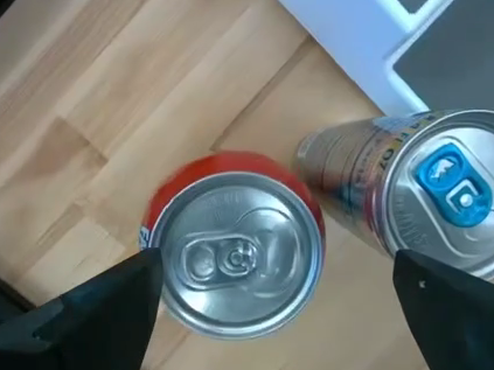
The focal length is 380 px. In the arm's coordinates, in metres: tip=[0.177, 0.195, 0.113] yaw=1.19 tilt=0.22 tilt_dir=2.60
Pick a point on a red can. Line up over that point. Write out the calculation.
Red can: at (232, 260)
Going straight down, the gripper lands at: (277, 258)
Error right in the image ≈ -0.014 m
Error up in the image ≈ 0.000 m
Image right, in the arm's axes = (cos(yaw), sin(yaw)) = (cos(1.19), sin(1.19)) = (0.372, 0.928)
Image up, in the arm's axes = (-sin(yaw), cos(yaw)) = (-0.928, 0.372)
Move = error right · image right + error up · image up = -0.014 · (0.372, 0.928) + 0.000 · (-0.928, 0.372) = (-0.005, -0.013) m
New position = tip + move = (0.177, 0.195) + (-0.005, -0.013) = (0.172, 0.182) m
Distance to move = √((-0.005)² + (-0.013)²) = 0.014 m
Lined up before the move (within 0.02 m)? 0.014 < 0.02, so yes
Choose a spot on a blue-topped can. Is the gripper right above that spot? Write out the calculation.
Blue-topped can: at (452, 196)
Going straight down, the gripper lands at: (277, 258)
Error right in the image ≈ 0.045 m
Error up in the image ≈ 0.020 m
Image right, in the arm's axes = (cos(yaw), sin(yaw)) = (cos(1.19), sin(1.19)) = (0.372, 0.928)
Image up, in the arm's axes = (-sin(yaw), cos(yaw)) = (-0.928, 0.372)
Move = error right · image right + error up · image up = 0.045 · (0.372, 0.928) + 0.020 · (-0.928, 0.372) = (-0.002, 0.049) m
New position = tip + move = (0.177, 0.195) + (-0.002, 0.049) = (0.175, 0.244) m
Distance to move = √((-0.002)² + 0.049²) = 0.049 m
Lined up (within 0.02 m)? 0.049 ≥ 0.02, so no
